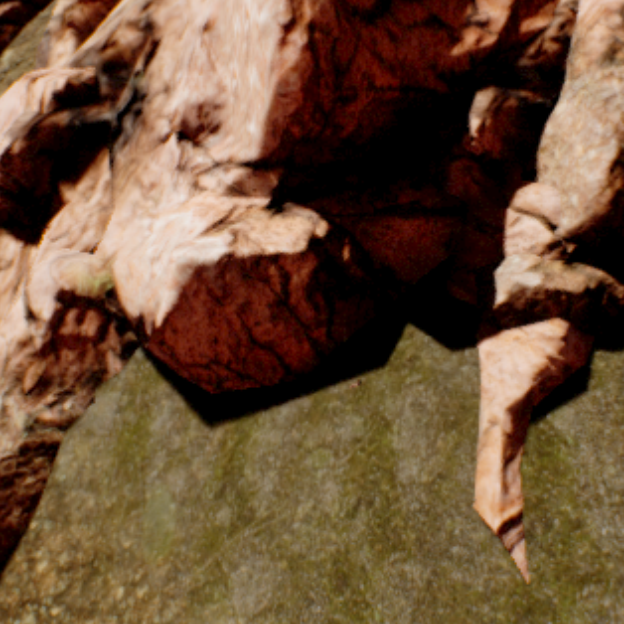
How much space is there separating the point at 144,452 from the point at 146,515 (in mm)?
1381

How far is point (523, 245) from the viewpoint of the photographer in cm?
1145

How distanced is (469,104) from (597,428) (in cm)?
632

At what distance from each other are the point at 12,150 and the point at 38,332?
6.12 m

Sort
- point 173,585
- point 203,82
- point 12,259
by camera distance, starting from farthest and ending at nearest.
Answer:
point 12,259 → point 203,82 → point 173,585

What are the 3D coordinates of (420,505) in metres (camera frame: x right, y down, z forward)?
(1.90, 3.25, 11.39)

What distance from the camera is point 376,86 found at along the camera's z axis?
1186 centimetres

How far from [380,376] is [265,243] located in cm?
353

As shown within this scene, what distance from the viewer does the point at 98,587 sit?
14421 millimetres

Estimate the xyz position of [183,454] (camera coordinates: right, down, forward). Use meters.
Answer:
(-2.74, 2.97, 14.51)

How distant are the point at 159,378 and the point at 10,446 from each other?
13.7ft

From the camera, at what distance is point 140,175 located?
57.7 feet

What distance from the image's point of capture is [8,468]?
53.6 ft

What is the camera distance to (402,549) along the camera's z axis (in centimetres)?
1131

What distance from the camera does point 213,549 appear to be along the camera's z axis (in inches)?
522

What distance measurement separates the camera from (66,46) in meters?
21.3

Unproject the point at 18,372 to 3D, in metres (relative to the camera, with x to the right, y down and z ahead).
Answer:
(-7.57, 1.44, 17.30)

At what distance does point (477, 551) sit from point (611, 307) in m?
4.54

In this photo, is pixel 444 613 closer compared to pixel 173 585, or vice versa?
pixel 444 613

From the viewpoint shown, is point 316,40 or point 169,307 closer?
point 316,40

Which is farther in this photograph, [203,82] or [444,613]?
[203,82]

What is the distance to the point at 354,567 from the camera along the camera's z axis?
11.7 metres

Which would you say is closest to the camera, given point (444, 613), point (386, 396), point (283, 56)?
point (444, 613)
